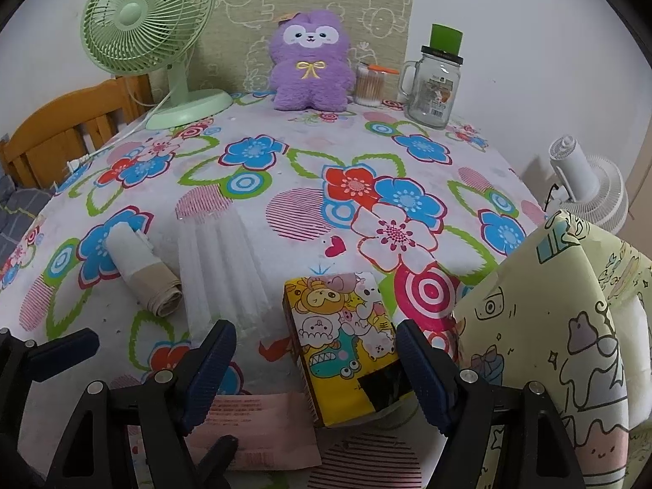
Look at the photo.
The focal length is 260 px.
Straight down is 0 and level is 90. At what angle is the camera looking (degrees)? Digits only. 42
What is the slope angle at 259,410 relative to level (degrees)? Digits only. 10
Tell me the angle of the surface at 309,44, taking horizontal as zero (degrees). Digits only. 46
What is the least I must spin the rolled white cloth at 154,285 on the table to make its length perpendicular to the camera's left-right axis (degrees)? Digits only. 59
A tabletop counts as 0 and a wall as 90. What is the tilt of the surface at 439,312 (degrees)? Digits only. 0
